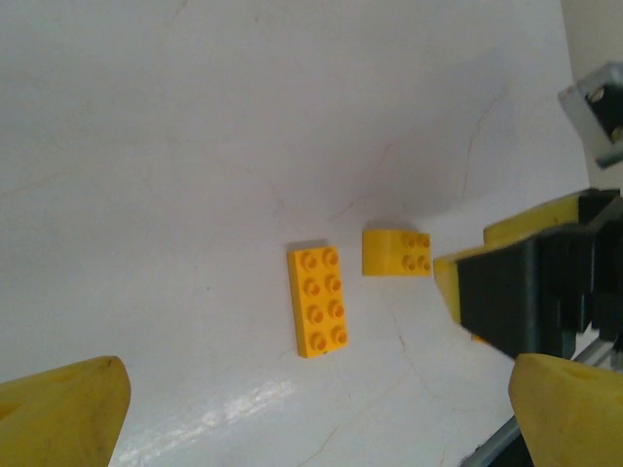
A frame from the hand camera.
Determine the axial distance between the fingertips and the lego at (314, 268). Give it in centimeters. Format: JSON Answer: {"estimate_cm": 12.5}
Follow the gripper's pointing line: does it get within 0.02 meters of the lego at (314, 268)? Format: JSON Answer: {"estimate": false}
